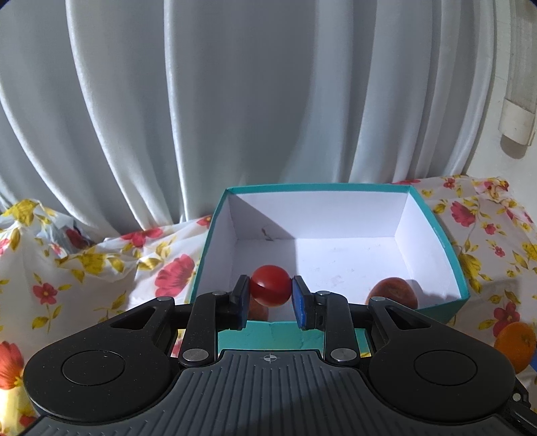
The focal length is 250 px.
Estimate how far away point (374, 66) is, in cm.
35.0
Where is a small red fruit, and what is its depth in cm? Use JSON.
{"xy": [270, 285], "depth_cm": 13.7}
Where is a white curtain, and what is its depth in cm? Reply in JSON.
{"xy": [234, 100], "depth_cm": 34.8}
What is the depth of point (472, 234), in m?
0.383
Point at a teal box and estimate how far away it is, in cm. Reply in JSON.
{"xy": [433, 218], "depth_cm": 28.0}
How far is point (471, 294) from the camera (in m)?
0.290
